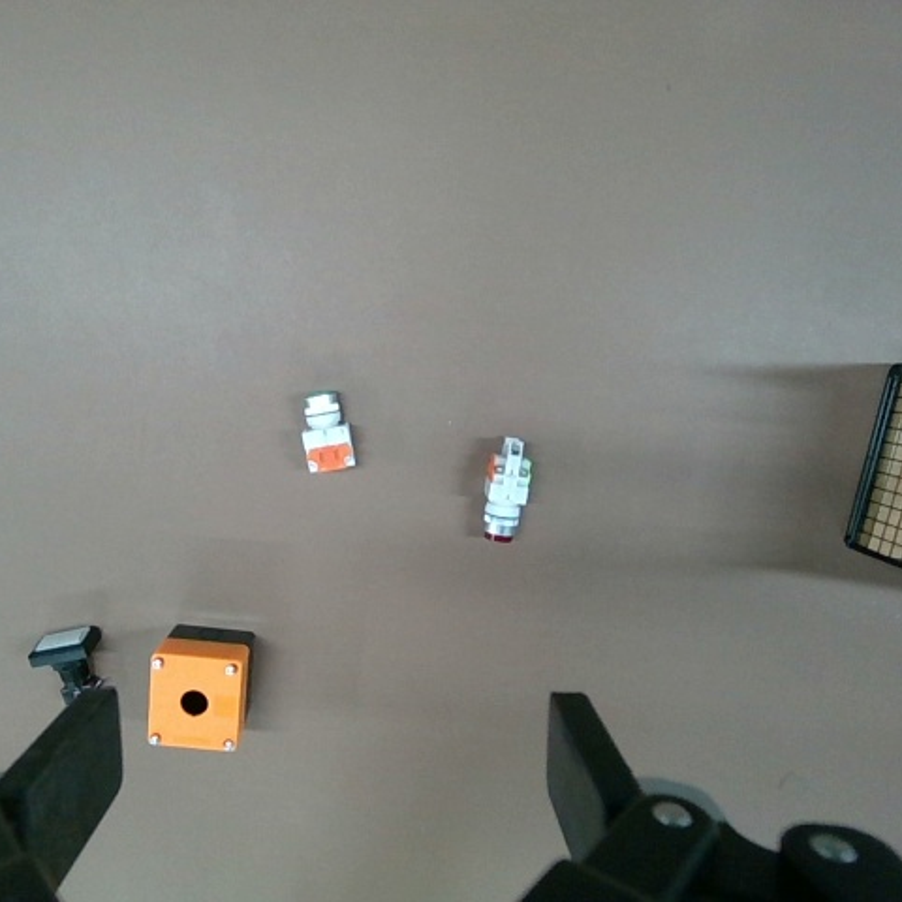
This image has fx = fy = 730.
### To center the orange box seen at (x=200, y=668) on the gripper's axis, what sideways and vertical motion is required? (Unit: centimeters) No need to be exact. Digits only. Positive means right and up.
(-13, -14)

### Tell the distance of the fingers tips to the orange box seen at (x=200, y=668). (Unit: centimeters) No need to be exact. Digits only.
44

